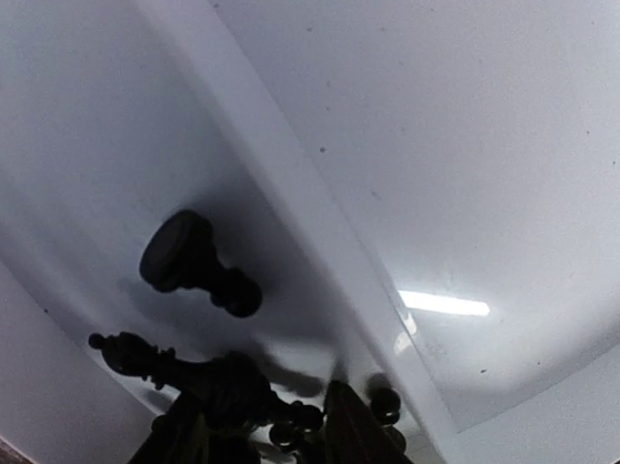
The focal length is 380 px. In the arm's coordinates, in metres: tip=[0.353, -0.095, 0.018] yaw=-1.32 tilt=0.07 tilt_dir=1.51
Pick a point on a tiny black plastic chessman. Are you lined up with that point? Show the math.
Tiny black plastic chessman: pixel (179, 259)
Spot straight below the gripper: (266, 404)
Offset right in the image ~ -0.014 m
Offset up in the image ~ 0.050 m
Image right, in the arm's axes = (cos(yaw), sin(yaw)) = (cos(-1.32), sin(-1.32)) = (0.248, -0.969)
Image up, in the arm's axes = (-sin(yaw), cos(yaw)) = (0.969, 0.248)
Move = offset right * image right + offset up * image up = -0.014 * (0.248, -0.969) + 0.050 * (0.969, 0.248) = (0.045, 0.026) m
New position = tip + move = (0.353, -0.095) + (0.045, 0.026) = (0.398, -0.069) m
Distance to move = sqrt(0.045**2 + 0.026**2) = 0.052 m
Lined up (within 0.02 m)? 0.052 >= 0.02, so no
